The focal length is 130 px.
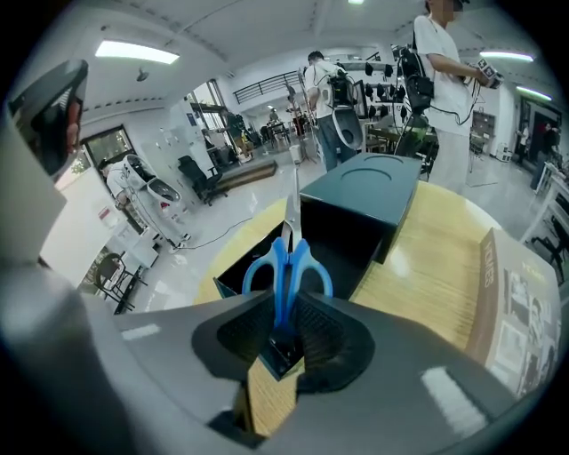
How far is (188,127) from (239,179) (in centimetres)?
241.8

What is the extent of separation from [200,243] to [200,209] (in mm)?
1298

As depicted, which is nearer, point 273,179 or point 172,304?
point 172,304

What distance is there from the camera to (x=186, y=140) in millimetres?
2410

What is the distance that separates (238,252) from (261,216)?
100mm

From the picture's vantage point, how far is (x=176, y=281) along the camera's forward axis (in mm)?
1247

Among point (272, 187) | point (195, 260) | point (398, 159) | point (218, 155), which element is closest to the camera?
point (398, 159)

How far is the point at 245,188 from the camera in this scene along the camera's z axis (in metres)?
2.585

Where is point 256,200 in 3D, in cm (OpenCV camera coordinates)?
(-47.2, -38.2, 205.4)

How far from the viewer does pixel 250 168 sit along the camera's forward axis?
2930 millimetres

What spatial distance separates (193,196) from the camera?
8.507ft

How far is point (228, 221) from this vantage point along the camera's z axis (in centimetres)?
185.4

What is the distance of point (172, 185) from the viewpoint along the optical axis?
2.114m

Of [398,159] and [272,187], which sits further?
[272,187]

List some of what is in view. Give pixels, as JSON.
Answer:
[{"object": "open black container", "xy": [233, 278]}, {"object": "book", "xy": [524, 310]}, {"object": "blue-handled scissors", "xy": [288, 258]}, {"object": "teal lid", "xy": [360, 191]}]

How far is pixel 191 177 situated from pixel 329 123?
101.77 inches

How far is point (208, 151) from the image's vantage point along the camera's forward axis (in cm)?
330.1

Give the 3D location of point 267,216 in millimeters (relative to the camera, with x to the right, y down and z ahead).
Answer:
(-43, -18, 293)
